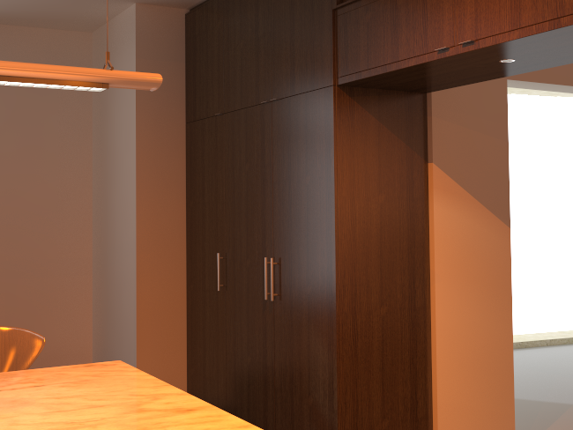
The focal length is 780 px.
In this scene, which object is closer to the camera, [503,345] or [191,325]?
[503,345]

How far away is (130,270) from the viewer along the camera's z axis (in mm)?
5700

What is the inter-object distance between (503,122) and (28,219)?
375 centimetres

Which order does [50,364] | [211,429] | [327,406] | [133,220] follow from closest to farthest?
1. [211,429]
2. [327,406]
3. [133,220]
4. [50,364]

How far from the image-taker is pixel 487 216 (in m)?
4.65

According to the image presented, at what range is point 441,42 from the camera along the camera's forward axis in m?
3.45

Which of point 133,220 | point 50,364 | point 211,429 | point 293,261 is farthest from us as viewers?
point 50,364

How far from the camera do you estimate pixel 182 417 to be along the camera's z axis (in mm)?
2113

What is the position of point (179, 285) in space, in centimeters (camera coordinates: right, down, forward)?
(-79, 52, 576)

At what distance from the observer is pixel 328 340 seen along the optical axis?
13.8 ft

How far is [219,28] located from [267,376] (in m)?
2.34

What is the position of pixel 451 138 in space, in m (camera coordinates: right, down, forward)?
(0.94, -0.44, 4.51)

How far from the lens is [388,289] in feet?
14.2

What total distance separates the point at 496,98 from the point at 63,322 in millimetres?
3846

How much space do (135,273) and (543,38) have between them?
346 cm

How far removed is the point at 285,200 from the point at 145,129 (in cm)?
156

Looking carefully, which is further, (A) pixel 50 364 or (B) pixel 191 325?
(A) pixel 50 364

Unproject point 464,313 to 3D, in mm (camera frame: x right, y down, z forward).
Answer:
(1012, 559, 4550)

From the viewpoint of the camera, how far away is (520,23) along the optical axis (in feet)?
10.1

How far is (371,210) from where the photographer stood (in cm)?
426

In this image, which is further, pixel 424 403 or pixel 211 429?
pixel 424 403

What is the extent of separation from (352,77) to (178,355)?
271 cm

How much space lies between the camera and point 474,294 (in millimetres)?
4594
